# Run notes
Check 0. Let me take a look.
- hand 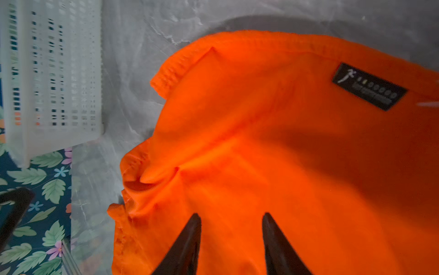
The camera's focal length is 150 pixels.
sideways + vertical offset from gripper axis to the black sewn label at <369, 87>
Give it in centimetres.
9.2 cm to the right and 6.8 cm up.
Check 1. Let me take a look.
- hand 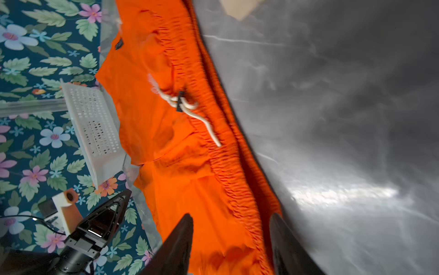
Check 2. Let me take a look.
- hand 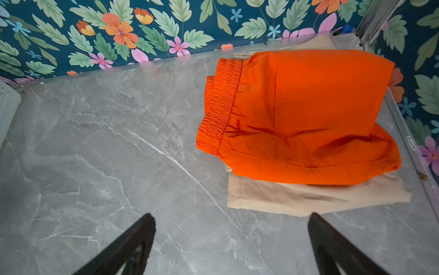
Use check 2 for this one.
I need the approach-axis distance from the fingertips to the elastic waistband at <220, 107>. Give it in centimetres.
Around 20.1 cm forward.
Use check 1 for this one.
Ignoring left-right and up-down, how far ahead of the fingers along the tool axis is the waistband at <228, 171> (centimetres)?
Estimated 7.4 cm.
